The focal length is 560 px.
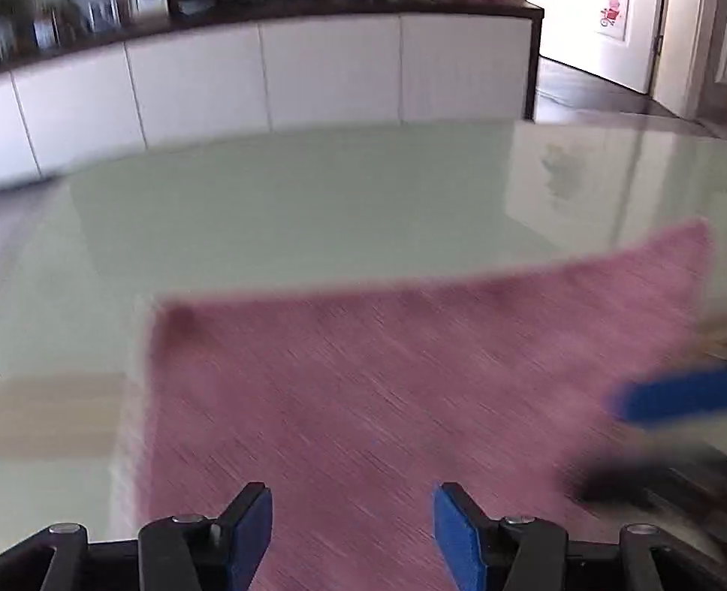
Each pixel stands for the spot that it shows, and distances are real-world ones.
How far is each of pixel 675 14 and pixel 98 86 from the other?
215.6 cm

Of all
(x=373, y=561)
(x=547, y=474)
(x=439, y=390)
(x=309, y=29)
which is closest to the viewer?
(x=373, y=561)

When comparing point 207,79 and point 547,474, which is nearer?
point 547,474

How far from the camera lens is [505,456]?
0.235m

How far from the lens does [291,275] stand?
1.144 ft

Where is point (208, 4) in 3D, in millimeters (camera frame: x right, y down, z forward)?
(-461, -905, 1517)

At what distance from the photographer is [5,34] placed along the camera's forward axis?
1446 millimetres

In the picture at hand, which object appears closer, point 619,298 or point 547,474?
point 547,474

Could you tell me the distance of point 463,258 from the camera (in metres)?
0.360

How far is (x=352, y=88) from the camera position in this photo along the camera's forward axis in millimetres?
1524

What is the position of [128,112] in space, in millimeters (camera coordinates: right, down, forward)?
(-673, -548, 1480)

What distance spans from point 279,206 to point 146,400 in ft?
0.666

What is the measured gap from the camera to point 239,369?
27.7 cm

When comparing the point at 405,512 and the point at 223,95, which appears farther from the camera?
the point at 223,95

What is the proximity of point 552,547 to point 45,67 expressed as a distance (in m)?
1.727

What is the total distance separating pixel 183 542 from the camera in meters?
0.083

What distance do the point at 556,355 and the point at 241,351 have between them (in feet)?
0.538

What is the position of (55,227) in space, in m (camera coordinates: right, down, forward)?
(-0.256, -0.064, 0.421)

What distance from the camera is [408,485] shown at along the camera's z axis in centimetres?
22.6

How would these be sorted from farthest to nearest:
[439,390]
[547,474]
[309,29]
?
[309,29]
[439,390]
[547,474]

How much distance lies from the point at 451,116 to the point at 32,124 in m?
1.257

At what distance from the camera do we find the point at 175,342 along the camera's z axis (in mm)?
279

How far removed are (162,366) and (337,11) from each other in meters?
1.377
